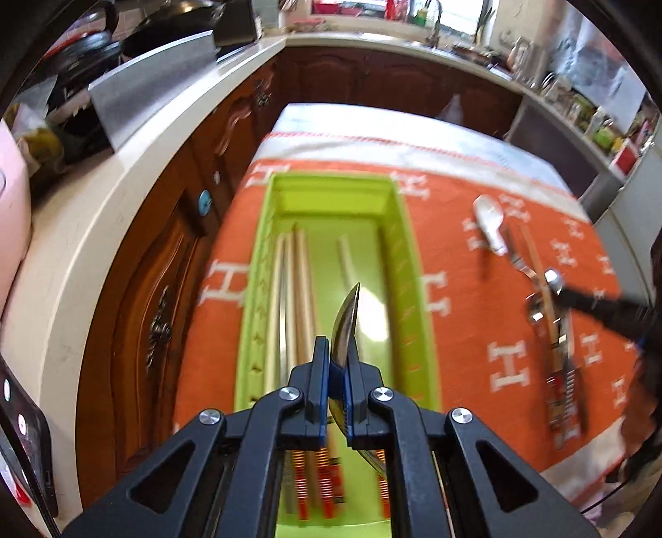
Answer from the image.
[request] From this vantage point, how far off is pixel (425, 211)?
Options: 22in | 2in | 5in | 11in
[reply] 11in
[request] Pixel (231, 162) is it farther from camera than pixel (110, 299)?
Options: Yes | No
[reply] Yes
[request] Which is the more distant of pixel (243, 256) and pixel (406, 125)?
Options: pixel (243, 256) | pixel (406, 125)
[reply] pixel (406, 125)
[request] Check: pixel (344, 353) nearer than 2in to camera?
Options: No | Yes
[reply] No
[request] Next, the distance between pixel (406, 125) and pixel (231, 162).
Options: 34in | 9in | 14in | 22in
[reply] 14in
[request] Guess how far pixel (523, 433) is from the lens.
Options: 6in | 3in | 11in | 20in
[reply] 6in
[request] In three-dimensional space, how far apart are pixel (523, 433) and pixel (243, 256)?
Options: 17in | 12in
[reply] 12in
